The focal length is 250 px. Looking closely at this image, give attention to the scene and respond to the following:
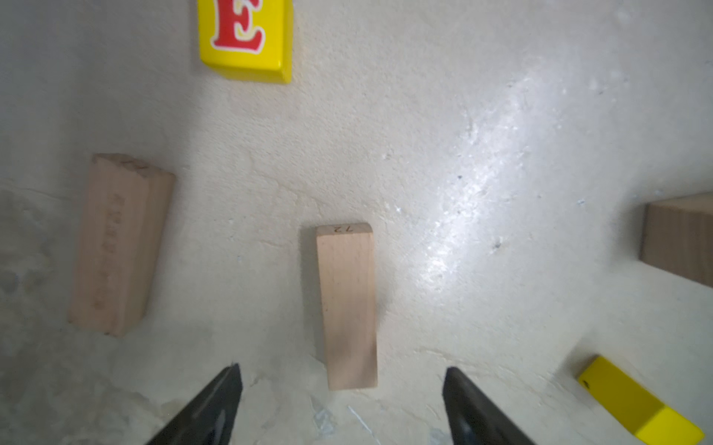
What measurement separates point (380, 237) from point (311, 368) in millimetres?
79

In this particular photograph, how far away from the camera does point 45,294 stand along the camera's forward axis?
0.125 m

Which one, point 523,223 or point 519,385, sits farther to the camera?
point 519,385

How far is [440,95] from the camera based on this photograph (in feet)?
0.354

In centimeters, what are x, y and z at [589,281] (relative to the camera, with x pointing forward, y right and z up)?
(12.8, 12.7, -3.2)

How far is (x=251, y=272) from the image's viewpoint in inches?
4.88

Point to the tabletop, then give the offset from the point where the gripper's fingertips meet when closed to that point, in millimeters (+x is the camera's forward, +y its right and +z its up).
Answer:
[474, 200], offset (24, 63, 57)

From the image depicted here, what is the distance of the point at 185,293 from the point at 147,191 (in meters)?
0.053

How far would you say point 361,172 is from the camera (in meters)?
0.115

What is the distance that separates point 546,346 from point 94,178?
0.227 meters

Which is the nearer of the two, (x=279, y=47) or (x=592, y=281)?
(x=279, y=47)

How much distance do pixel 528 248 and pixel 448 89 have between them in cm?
8.3

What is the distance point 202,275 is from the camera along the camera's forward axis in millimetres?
124

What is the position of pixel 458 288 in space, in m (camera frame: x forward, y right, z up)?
(0.128, 0.059, -0.036)

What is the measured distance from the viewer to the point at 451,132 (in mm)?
111

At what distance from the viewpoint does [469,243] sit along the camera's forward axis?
123 millimetres

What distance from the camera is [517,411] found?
0.476 ft

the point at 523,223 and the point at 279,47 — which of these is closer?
the point at 279,47
